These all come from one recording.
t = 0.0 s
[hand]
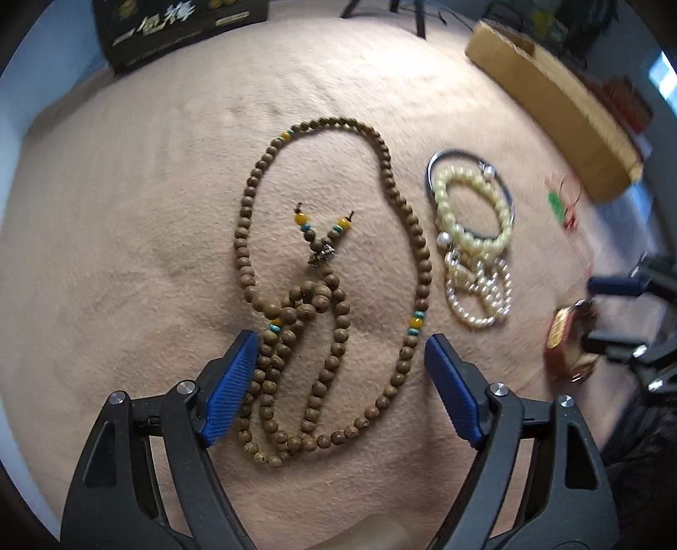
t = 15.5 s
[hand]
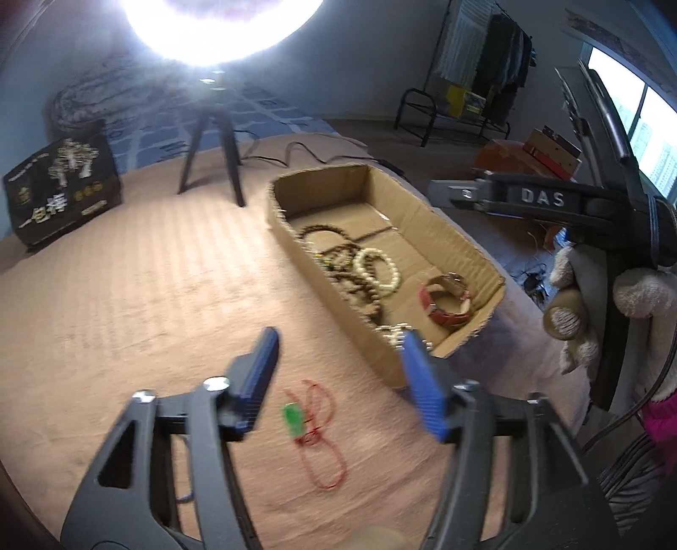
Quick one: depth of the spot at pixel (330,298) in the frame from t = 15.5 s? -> about 0.232 metres
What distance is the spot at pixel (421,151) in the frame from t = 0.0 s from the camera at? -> about 0.159 metres
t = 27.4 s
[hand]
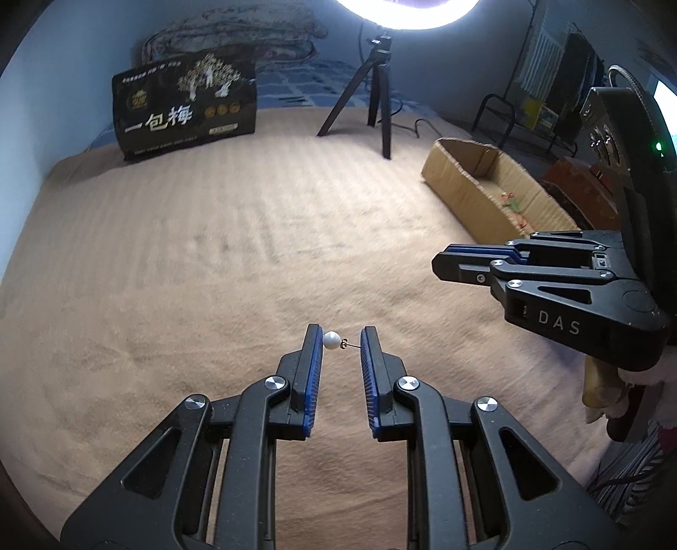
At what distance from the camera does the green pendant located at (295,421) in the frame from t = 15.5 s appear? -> about 0.183 metres
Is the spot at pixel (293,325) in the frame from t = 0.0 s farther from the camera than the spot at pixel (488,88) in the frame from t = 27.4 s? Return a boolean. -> false
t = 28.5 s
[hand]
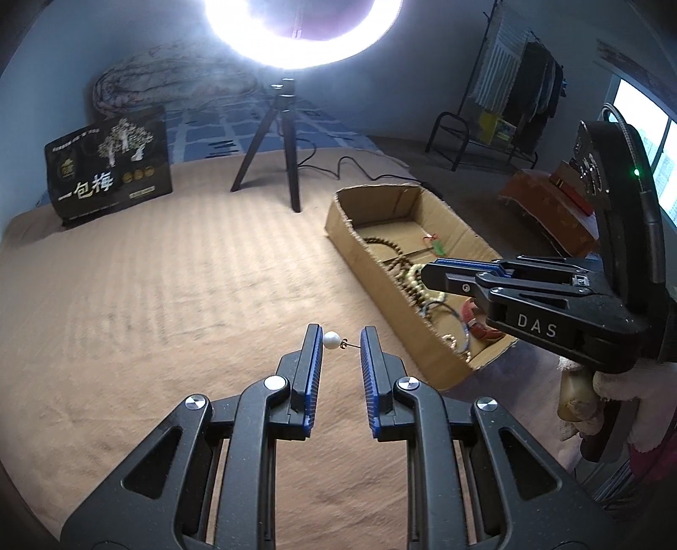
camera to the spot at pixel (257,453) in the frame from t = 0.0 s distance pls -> about 0.095 metres
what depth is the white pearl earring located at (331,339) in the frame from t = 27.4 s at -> about 0.118 metres
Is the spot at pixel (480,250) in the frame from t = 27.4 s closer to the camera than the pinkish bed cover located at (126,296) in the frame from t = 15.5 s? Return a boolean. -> true
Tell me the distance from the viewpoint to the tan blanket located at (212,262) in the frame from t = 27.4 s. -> about 0.212 metres
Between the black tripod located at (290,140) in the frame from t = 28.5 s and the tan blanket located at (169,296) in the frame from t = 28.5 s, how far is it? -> about 0.270 metres
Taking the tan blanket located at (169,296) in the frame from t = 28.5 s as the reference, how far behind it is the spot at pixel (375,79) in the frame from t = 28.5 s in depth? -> about 1.218 metres
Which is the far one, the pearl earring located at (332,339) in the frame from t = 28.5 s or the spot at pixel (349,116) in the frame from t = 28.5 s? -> the spot at pixel (349,116) in the frame from t = 28.5 s
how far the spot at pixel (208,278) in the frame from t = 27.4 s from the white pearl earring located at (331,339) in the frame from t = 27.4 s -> about 0.137 metres
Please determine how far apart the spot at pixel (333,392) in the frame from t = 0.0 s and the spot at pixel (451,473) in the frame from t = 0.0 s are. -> about 0.085 metres
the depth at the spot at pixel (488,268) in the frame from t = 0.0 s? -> about 0.136 metres
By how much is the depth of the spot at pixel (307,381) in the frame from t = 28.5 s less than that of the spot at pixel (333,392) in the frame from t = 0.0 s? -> 0.029 metres
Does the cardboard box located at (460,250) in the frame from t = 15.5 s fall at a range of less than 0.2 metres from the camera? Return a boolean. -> false
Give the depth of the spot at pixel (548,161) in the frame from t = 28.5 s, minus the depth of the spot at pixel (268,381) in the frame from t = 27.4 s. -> 1.933 metres
